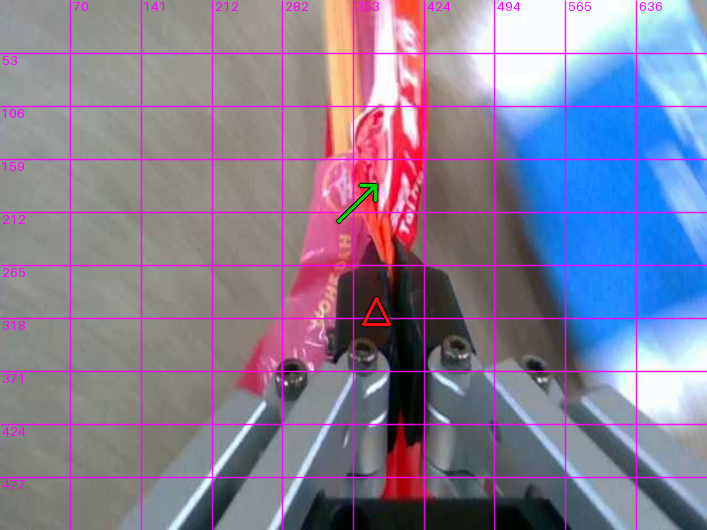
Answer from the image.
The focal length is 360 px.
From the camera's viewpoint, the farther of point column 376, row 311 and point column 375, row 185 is point column 375, row 185.
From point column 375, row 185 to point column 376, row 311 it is 46 millimeters.
